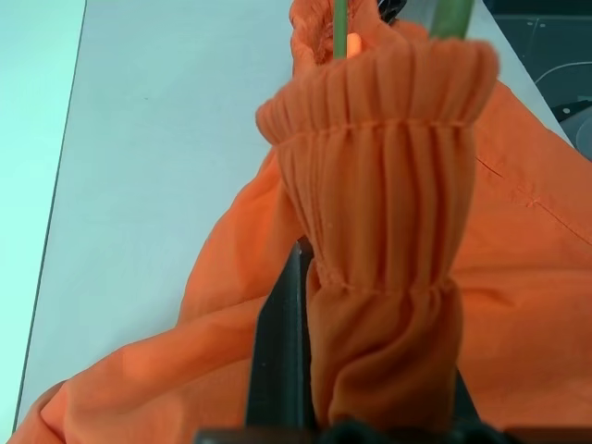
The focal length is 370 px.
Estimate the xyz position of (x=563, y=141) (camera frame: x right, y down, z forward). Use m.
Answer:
(0.146, -0.044, 0.194)

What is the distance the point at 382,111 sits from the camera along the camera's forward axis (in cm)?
7.0

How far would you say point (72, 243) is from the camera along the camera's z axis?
0.866 feet

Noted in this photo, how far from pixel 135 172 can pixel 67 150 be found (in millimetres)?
72

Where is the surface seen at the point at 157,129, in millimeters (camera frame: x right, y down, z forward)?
(-112, -77, 300)

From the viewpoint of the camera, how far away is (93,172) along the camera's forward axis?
289 mm

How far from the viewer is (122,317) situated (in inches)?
9.30

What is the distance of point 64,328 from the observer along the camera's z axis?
9.36 inches

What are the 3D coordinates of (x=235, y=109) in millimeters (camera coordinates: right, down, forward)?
(-47, -93, 297)

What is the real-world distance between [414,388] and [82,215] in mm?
278

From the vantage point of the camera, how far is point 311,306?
2.67 inches

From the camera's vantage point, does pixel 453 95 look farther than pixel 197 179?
No

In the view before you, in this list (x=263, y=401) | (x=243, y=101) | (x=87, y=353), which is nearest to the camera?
(x=263, y=401)

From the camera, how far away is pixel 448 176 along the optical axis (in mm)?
70

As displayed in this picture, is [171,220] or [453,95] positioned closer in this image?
[453,95]

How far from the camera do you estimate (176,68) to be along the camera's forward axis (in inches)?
12.90

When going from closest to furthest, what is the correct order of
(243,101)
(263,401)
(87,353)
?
(263,401), (87,353), (243,101)

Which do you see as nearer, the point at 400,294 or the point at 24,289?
the point at 400,294

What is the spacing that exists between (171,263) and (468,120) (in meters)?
0.217

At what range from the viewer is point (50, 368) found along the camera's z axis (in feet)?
0.750

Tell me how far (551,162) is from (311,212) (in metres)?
0.180

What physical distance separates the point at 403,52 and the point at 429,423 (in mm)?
69

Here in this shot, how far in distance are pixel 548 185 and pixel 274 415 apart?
185mm
